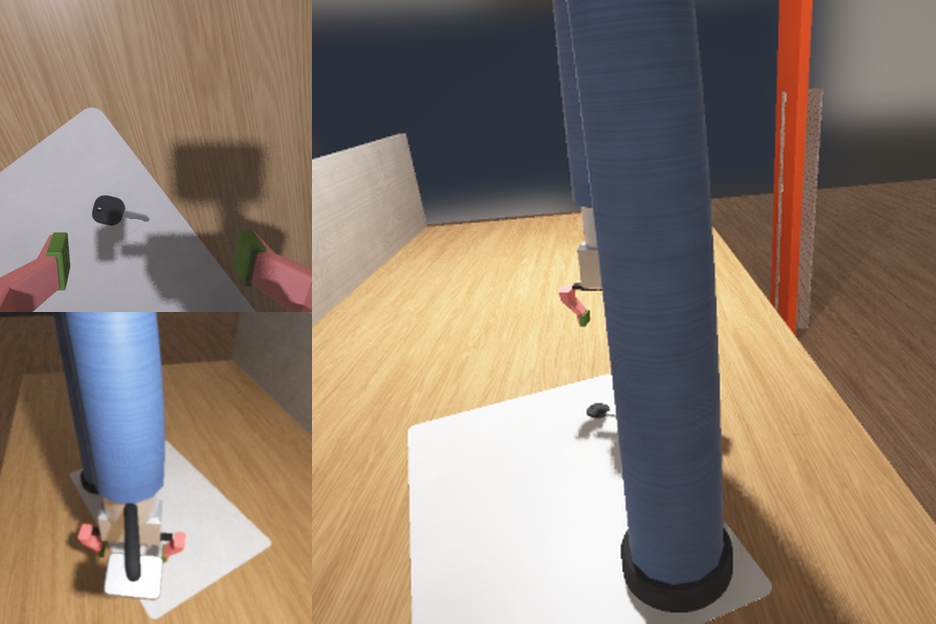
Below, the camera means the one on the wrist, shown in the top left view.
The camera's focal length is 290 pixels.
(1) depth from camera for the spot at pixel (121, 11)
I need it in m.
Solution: approx. 0.186 m
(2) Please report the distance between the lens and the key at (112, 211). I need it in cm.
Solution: approx. 23.5 cm
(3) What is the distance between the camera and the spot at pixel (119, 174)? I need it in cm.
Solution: approx. 22.7 cm
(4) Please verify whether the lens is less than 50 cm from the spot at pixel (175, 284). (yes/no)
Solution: yes
